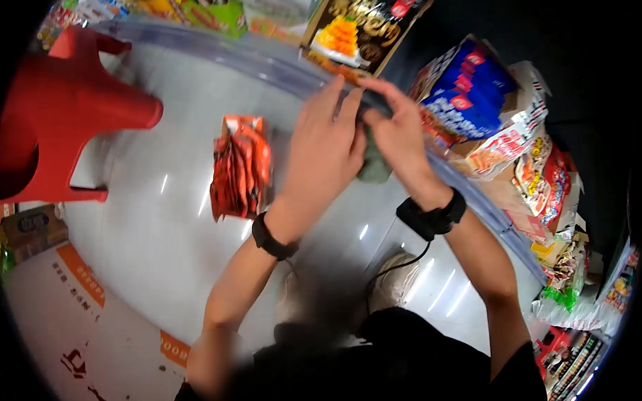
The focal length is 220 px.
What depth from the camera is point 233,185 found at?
0.337 metres

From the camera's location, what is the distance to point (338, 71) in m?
0.266

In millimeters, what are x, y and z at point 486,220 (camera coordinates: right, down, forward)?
(434, 52, 436)

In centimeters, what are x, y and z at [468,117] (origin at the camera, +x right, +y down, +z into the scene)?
(20.0, -11.1, 22.2)

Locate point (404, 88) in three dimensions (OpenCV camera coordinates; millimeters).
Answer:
(146, -194, 315)

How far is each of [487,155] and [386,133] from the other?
0.211 m

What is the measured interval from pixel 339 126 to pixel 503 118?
25.2 cm

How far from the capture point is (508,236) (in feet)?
1.453

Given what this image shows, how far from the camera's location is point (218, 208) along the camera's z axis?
32.1 centimetres

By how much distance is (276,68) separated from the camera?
1.054 feet

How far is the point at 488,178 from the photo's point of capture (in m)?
0.297

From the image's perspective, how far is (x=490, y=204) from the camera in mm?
389

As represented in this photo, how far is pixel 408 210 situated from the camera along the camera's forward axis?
0.940 ft

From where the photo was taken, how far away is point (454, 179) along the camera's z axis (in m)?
0.375

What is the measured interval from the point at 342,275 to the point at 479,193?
1.289 ft
